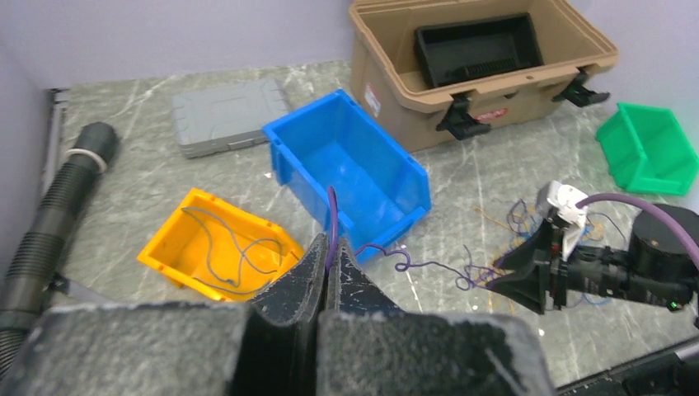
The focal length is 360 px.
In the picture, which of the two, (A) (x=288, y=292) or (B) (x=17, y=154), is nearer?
(A) (x=288, y=292)

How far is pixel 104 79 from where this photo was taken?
67.3cm

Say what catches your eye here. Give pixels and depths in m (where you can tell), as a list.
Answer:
- purple cable (429, 265)
- orange bin (164, 248): 0.473 m

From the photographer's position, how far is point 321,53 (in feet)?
2.48

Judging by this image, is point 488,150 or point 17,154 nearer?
point 17,154

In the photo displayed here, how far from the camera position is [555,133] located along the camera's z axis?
2.491 ft

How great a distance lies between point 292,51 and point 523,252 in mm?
577

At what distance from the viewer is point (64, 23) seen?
22.67 inches

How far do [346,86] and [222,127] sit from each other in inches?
11.16

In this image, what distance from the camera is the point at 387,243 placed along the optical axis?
1.780ft

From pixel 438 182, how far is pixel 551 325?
29.2 centimetres

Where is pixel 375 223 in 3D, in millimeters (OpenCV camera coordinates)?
(45, 39, 592)

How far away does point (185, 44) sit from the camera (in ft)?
2.16

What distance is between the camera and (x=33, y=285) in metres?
0.45

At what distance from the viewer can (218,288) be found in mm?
500

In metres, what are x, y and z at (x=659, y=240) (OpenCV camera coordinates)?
(0.287, 0.037, 0.326)

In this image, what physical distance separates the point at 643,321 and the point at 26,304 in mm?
886
